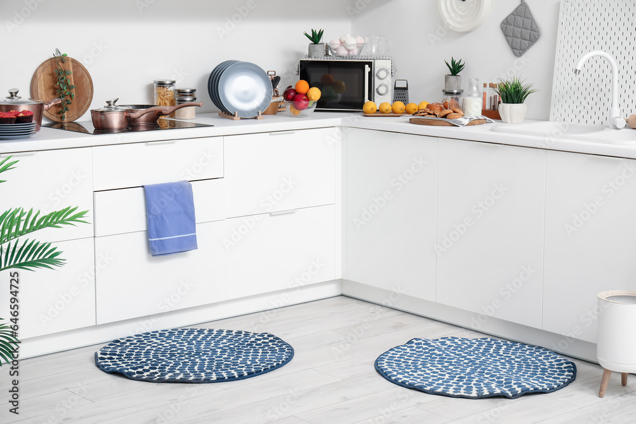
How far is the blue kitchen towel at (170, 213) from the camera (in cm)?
315.6
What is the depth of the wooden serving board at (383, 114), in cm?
373.5
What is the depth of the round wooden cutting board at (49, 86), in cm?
347.9
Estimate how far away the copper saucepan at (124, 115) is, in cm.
315.0
